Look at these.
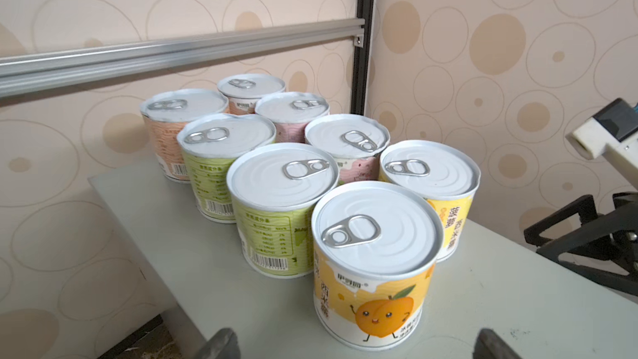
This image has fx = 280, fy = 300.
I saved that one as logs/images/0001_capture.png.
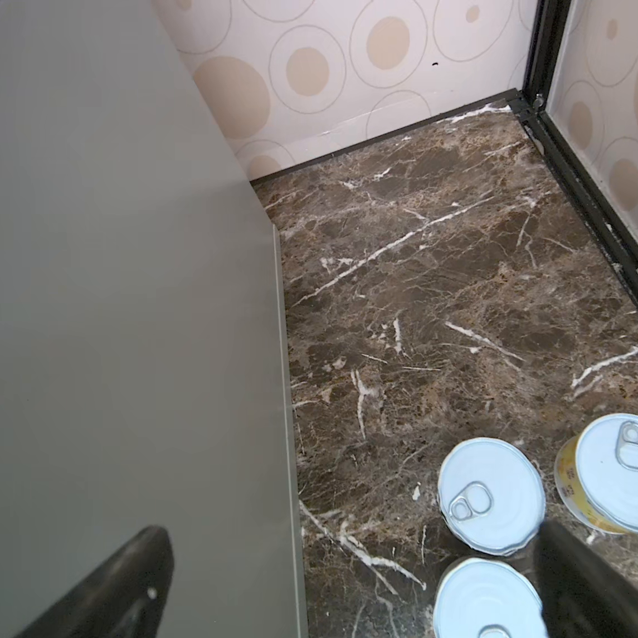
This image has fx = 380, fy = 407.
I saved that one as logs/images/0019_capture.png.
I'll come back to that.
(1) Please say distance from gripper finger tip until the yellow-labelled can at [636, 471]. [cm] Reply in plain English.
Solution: Straight-line range from the fingertips to the yellow-labelled can at [636, 471]: 26.8 centimetres.
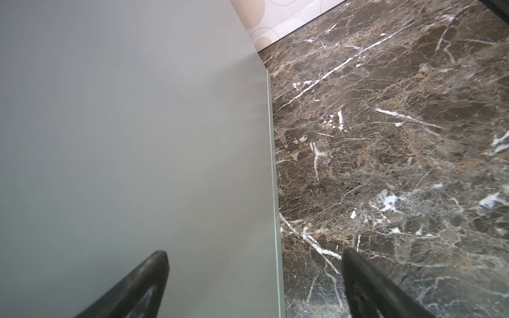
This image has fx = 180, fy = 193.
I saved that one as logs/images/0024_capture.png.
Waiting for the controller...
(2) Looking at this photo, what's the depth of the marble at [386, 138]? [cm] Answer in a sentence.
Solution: The marble at [386, 138] sits 27.1 centimetres from the camera.
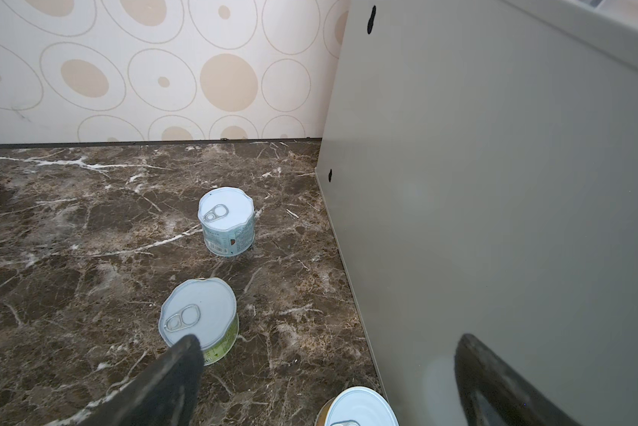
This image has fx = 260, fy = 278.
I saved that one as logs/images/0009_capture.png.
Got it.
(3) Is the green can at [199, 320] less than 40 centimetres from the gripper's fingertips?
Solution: Yes
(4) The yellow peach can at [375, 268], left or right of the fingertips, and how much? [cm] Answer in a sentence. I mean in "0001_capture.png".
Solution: The off-center distance of the yellow peach can at [375, 268] from the gripper centerline is 1.1 centimetres right.
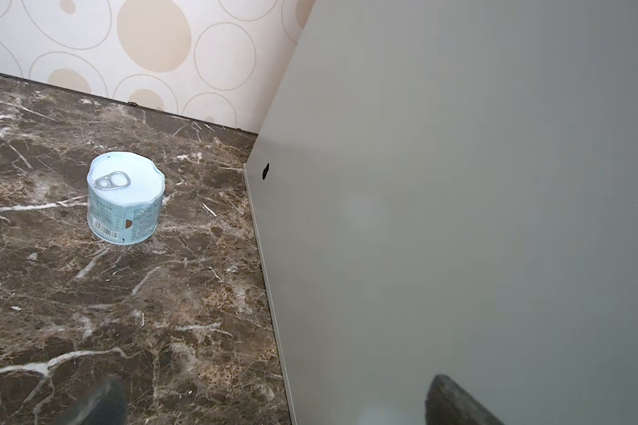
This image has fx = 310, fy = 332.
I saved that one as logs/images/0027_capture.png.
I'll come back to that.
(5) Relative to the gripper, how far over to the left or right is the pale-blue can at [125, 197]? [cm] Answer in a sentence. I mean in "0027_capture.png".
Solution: To line the gripper up with the pale-blue can at [125, 197], it needs to move 14.4 centimetres left.
